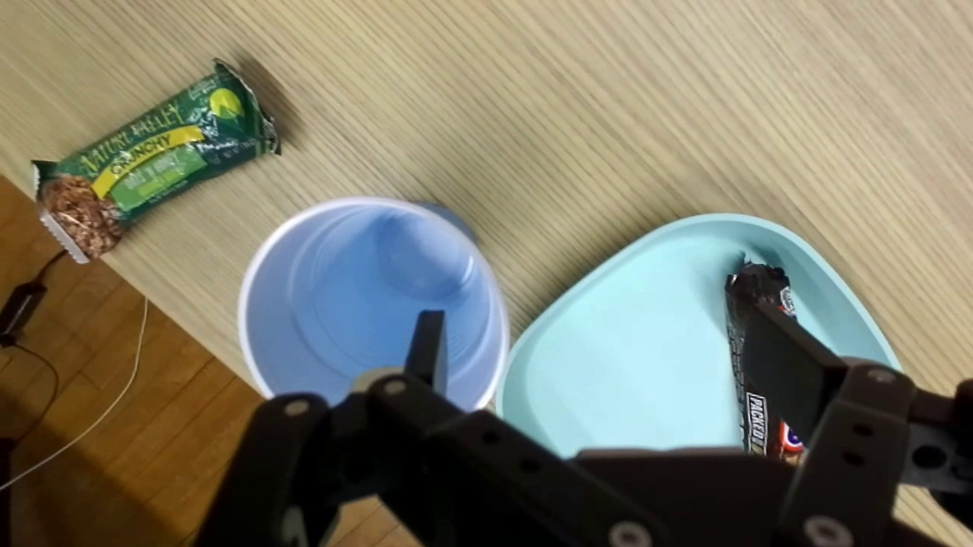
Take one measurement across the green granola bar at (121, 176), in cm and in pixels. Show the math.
True span: about 12.8 cm
Endpoints: (42, 222), (257, 99)
Span in pixels = sqrt((257 - 42)^2 + (222 - 99)^2) = 248 px
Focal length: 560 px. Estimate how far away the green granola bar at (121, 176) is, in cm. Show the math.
Distance from the camera = focal length * true span / span in pixels = 560 * 12.8 / 248 = 28.9 cm
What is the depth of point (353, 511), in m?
1.17
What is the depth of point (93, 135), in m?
0.30
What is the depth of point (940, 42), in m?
0.27
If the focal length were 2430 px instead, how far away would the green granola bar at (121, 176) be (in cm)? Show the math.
Distance from the camera = focal length * true span / span in pixels = 2430 * 12.8 / 248 = 125.4 cm
